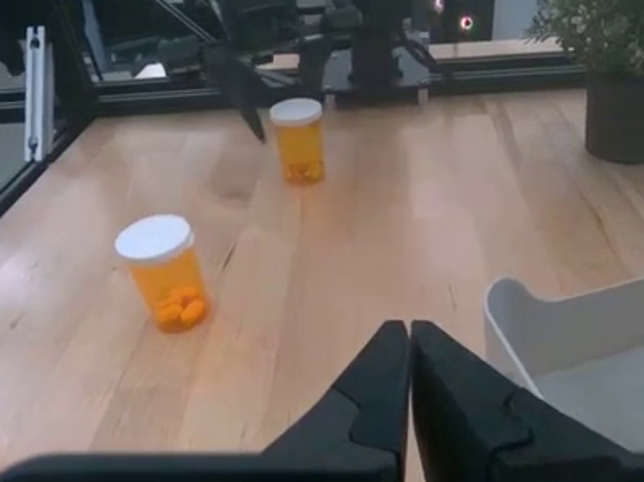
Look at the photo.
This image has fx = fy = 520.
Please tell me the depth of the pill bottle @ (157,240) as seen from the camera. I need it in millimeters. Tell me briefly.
About 319 mm from the camera.
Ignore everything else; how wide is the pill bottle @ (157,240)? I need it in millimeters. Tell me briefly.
Approximately 39 mm.
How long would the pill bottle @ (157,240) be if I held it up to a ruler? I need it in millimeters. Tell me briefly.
About 75 mm, I think.
